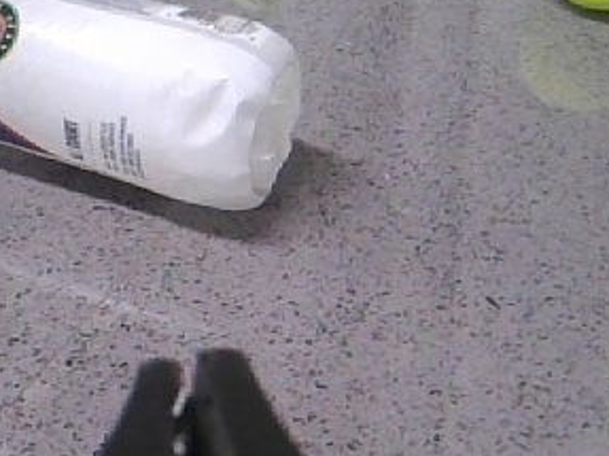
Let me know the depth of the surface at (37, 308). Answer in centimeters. 36.5 centimeters
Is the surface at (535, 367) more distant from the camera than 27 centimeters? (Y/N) Y
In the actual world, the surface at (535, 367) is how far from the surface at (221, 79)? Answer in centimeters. 14.5 centimeters
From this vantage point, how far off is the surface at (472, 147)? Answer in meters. 0.470 meters
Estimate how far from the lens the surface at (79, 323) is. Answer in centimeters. 36.2 centimeters
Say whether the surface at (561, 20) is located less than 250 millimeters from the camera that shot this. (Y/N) N
